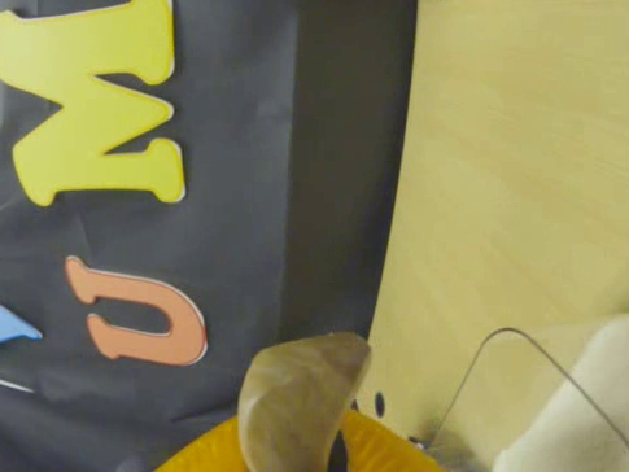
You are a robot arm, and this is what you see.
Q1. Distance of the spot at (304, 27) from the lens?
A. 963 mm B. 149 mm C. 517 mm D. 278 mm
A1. C.

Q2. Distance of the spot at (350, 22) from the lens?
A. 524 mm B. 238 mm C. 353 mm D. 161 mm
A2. A.

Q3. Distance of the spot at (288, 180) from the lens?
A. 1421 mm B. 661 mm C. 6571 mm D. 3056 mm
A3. B.

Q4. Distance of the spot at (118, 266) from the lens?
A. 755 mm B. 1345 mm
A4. A.

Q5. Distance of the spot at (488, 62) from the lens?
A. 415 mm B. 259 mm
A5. A.

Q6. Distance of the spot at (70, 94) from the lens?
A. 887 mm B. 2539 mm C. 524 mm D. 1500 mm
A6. C.

